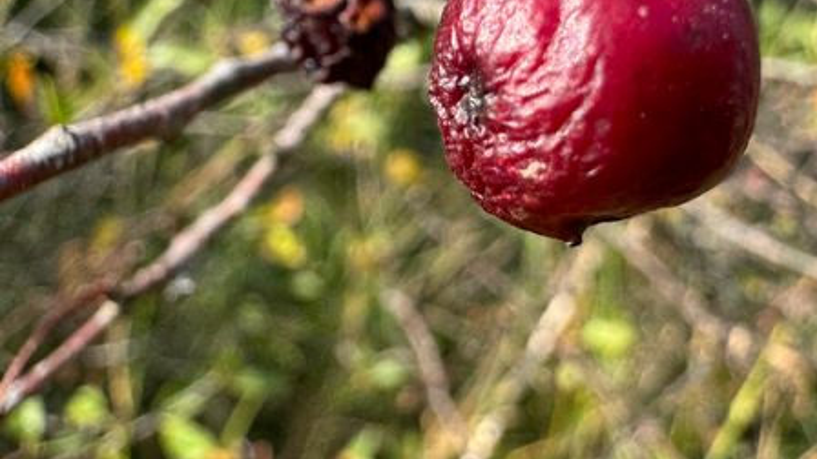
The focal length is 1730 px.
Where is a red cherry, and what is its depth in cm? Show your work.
Location: (595, 77)
Opposite edges: (445, 139), (748, 11)
Size in pixels = √((748 - 445)² + (139 - 11)²) = 329 px
Actual size ≈ 1.5 cm
Distance = focal length · actual size / size in pixels = 1730 · 1.5 / 329 = 7.9 cm
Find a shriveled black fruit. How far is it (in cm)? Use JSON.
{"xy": [336, 20], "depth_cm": 9.6}
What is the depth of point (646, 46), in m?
0.077
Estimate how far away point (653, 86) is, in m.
0.077
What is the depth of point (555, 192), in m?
0.078
